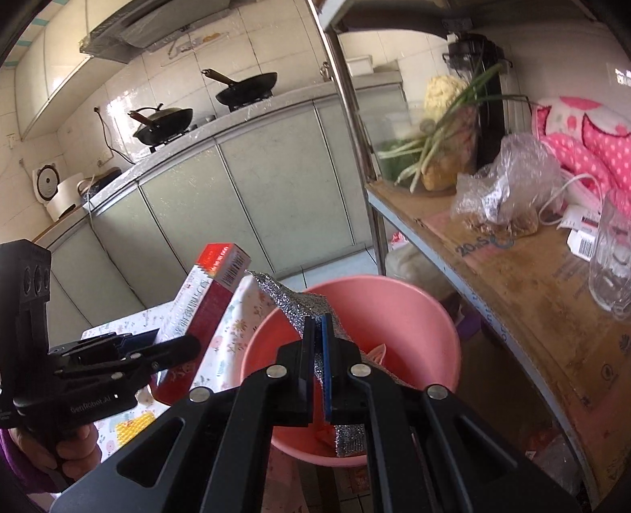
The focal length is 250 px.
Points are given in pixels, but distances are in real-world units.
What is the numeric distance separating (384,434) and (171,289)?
1.294 metres

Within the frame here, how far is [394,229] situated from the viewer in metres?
1.139

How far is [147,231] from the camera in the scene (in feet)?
3.050

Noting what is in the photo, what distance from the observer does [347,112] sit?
436mm

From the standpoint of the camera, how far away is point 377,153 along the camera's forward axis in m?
0.409

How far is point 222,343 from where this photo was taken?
0.293 meters

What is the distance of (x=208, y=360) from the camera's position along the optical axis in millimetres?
279

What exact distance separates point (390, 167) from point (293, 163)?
597 millimetres

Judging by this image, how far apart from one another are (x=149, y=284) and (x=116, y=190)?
507 millimetres

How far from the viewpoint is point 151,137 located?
0.887 metres

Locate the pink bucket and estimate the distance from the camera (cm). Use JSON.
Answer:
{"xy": [416, 307], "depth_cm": 26.8}

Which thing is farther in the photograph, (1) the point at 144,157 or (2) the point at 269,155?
(1) the point at 144,157

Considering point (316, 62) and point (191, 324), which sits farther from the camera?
point (316, 62)

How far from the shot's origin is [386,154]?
15.18 inches

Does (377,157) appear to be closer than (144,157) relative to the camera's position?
Yes

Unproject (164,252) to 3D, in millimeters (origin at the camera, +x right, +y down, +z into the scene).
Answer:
(-695, -21, 996)

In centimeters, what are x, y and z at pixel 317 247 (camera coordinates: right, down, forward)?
(0.9, -4.1, 112.8)

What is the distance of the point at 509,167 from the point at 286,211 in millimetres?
899
